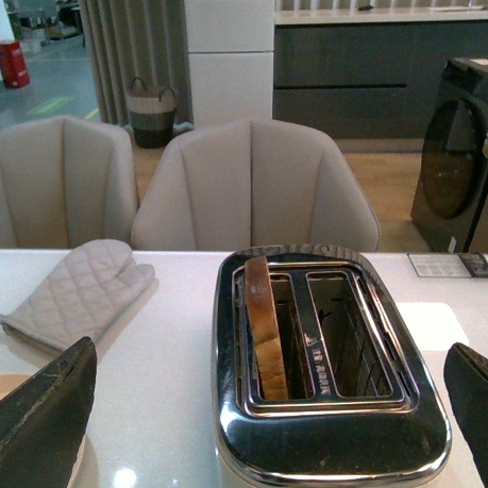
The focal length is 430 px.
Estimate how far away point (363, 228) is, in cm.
83.1
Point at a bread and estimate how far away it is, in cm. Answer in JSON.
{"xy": [265, 323], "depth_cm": 29.5}
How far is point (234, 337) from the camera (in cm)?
32.6
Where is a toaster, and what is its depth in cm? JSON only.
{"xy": [331, 426], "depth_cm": 26.0}
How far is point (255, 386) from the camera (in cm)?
28.8
